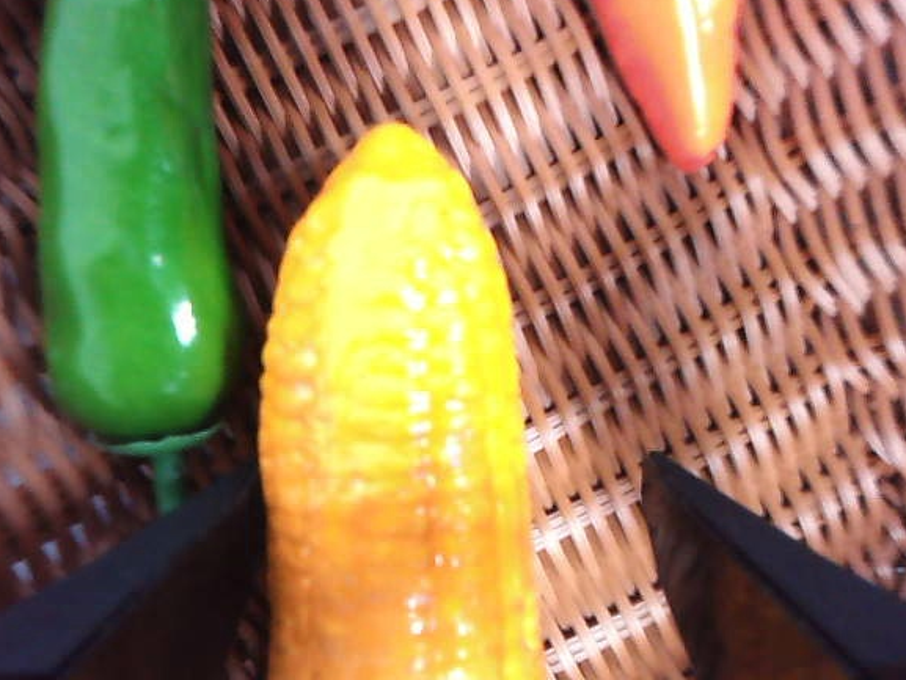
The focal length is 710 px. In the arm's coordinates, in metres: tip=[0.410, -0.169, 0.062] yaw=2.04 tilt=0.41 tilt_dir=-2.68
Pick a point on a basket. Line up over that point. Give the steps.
Basket: pixel (650, 319)
Where the gripper would land: (463, 475)
Error right in the image ≈ 0.039 m
Error up in the image ≈ 0.028 m
Image right, in the arm's axes = (cos(yaw), sin(yaw)) = (cos(2.04), sin(2.04)) = (-0.452, 0.892)
Image up, in the arm's axes = (-sin(yaw), cos(yaw)) = (-0.892, -0.452)
Move = error right × image right + error up × image up = 0.039 × (-0.452, 0.892) + 0.028 × (-0.892, -0.452) = (-0.043, 0.022) m
Target = tip + move = (0.410, -0.169) + (-0.043, 0.022) = (0.367, -0.147) m
Distance to move = √((-0.043)² + 0.022²) = 0.048 m
Lined up already (within 0.02 m)? 0.048 ≥ 0.02, so no
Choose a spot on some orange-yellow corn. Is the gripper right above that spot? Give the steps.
Orange-yellow corn: pixel (399, 445)
Where the gripper would land: (463, 475)
Error right in the image ≈ -0.008 m
Error up in the image ≈ 0.010 m
Image right, in the arm's axes = (cos(yaw), sin(yaw)) = (cos(2.04), sin(2.04)) = (-0.452, 0.892)
Image up, in the arm's axes = (-sin(yaw), cos(yaw)) = (-0.892, -0.452)
Move = error right × image right + error up × image up = -0.008 × (-0.452, 0.892) + 0.010 × (-0.892, -0.452) = (-0.005, -0.012) m
Target = tip + move = (0.410, -0.169) + (-0.005, -0.012) = (0.405, -0.181) m
Distance to move = √((-0.005)² + (-0.012)²) = 0.013 m
Lined up (within 0.02 m)? 0.013 < 0.02, so yes
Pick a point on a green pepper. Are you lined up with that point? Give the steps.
Green pepper: pixel (124, 193)
Where the gripper would land: (463, 475)
Error right in the image ≈ -0.053 m
Error up in the image ≈ 0.047 m
Image right, in the arm's axes = (cos(yaw), sin(yaw)) = (cos(2.04), sin(2.04)) = (-0.452, 0.892)
Image up, in the arm's axes = (-sin(yaw), cos(yaw)) = (-0.892, -0.452)
Move = error right × image right + error up × image up = -0.053 × (-0.452, 0.892) + 0.047 × (-0.892, -0.452) = (-0.018, -0.069) m
Target = tip + move = (0.410, -0.169) + (-0.018, -0.069) = (0.392, -0.238) m
Distance to move = √((-0.018)² + (-0.069)²) = 0.071 m
Lined up (within 0.02 m)? 0.071 ≥ 0.02, so no
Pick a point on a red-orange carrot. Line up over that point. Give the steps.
Red-orange carrot: pixel (669, 21)
Where the gripper would land: (463, 475)
Error right in the image ≈ 0.036 m
Error up in the image ≈ 0.078 m
Image right, in the arm's axes = (cos(yaw), sin(yaw)) = (cos(2.04), sin(2.04)) = (-0.452, 0.892)
Image up, in the arm's axes = (-sin(yaw), cos(yaw)) = (-0.892, -0.452)
Move = error right × image right + error up × image up = 0.036 × (-0.452, 0.892) + 0.078 × (-0.892, -0.452) = (-0.086, -0.003) m
Target = tip + move = (0.410, -0.169) + (-0.086, -0.003) = (0.324, -0.172) m
Distance to move = √((-0.086)² + (-0.003)²) = 0.086 m
Lined up already (within 0.02 m)? 0.086 ≥ 0.02, so no
